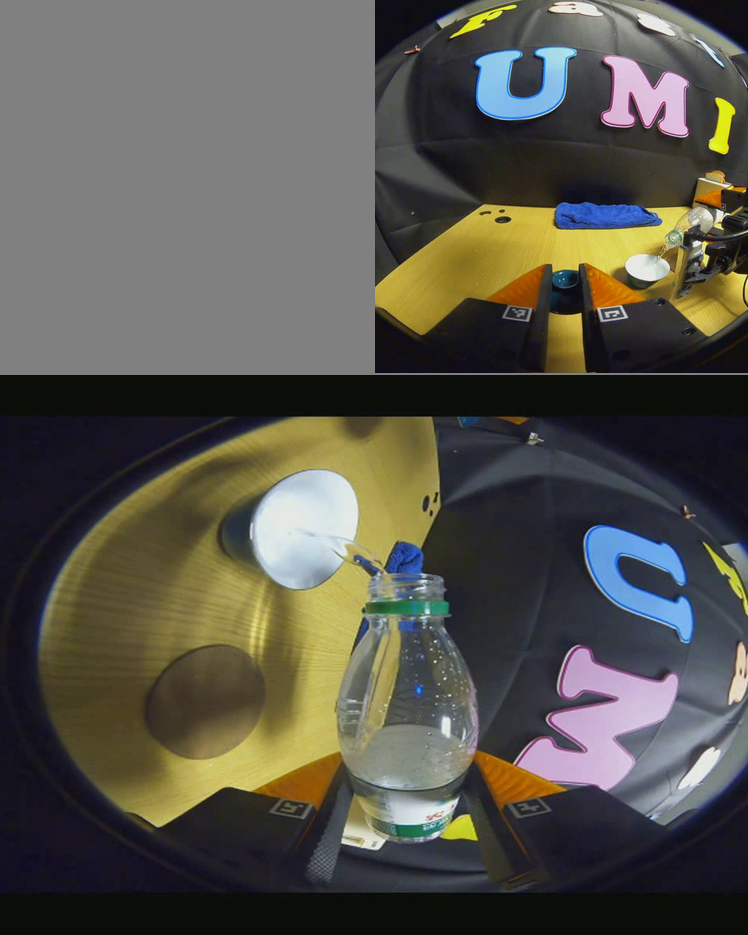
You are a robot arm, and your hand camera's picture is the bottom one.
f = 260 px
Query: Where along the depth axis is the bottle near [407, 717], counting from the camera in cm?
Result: 9.3
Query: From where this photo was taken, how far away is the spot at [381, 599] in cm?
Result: 10.0
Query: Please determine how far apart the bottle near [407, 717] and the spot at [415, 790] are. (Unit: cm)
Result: 4.1
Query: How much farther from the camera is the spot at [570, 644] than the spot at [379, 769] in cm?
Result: 33.6
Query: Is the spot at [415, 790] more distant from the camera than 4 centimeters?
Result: yes
